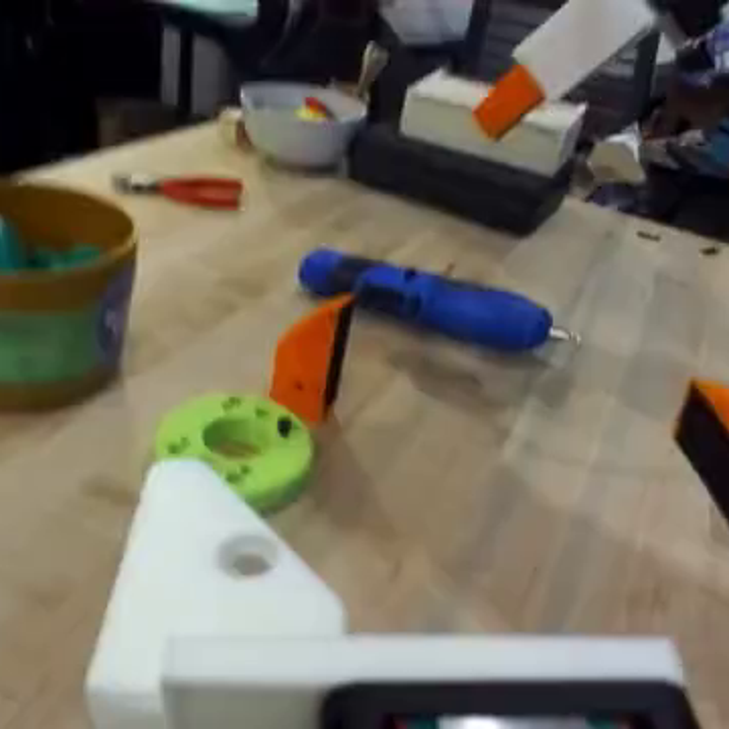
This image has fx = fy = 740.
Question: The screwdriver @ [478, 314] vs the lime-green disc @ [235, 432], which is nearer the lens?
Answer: Going with the lime-green disc.

